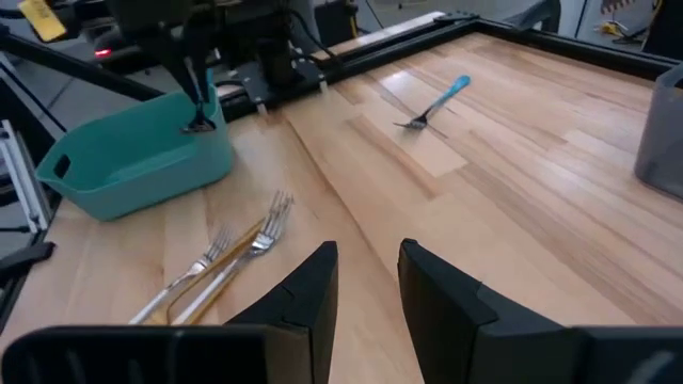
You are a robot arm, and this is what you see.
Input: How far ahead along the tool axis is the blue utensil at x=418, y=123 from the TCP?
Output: 335 mm.
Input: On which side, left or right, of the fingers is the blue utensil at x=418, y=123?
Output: Right.
